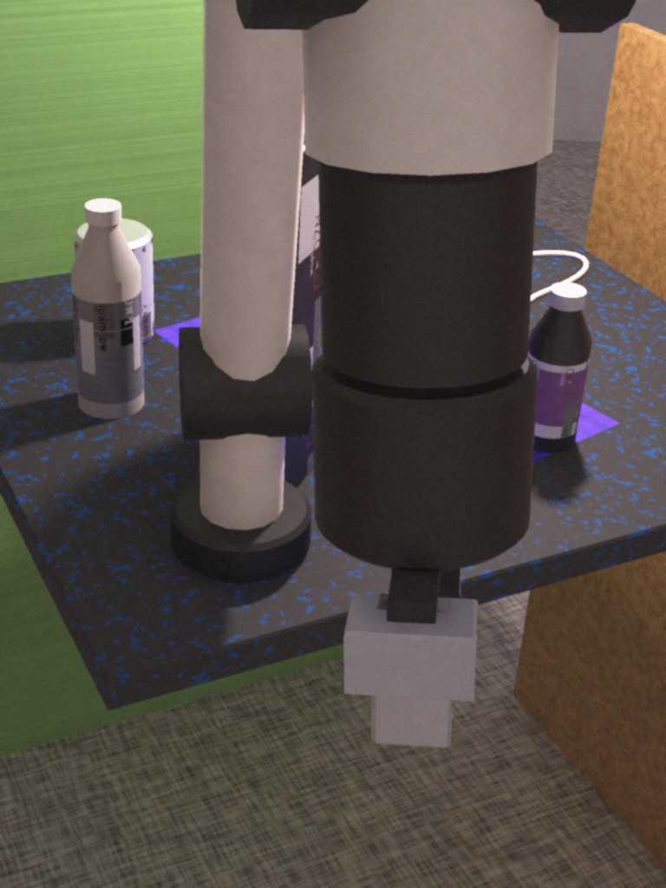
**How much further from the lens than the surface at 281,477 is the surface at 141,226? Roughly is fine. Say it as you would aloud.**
One foot

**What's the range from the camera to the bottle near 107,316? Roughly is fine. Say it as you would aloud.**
Four feet

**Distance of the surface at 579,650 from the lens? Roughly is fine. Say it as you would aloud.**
Six feet

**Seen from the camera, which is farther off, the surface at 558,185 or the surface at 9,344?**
The surface at 558,185

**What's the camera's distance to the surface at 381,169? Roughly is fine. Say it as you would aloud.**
One foot

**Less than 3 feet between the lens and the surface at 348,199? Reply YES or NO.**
YES

